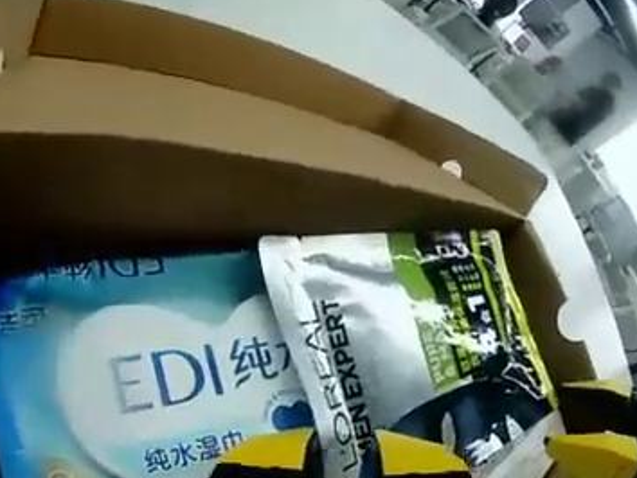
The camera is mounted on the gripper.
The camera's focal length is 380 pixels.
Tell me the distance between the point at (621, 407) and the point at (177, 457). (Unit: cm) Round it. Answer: 22 centimetres or so.
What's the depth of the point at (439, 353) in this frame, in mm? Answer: Its depth is about 156 millimetres.
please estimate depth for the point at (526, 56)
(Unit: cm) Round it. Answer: About 288 centimetres from the camera.
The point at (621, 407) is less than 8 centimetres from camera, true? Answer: no
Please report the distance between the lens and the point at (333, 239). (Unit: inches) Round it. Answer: The point at (333, 239) sits about 6 inches away.
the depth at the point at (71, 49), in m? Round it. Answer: Around 0.16 metres.
